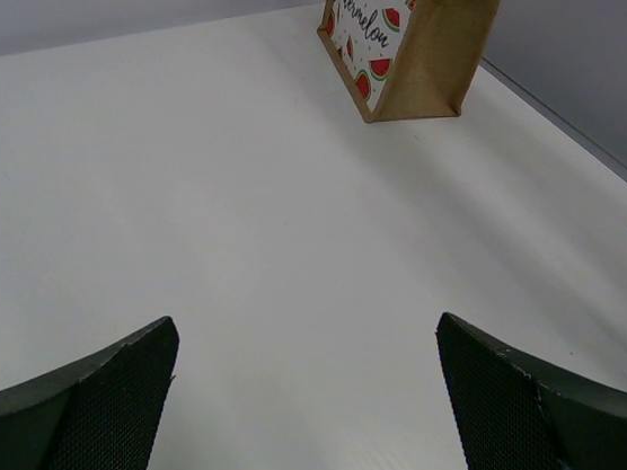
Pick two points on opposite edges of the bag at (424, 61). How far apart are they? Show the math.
Real size ≈ 19.3 cm
Opposite edges: (332, 61), (479, 61)
Size in the image = 479 − 332 = 147 px
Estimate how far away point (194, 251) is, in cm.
39.7
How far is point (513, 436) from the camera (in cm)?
9.4
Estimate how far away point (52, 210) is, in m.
0.399
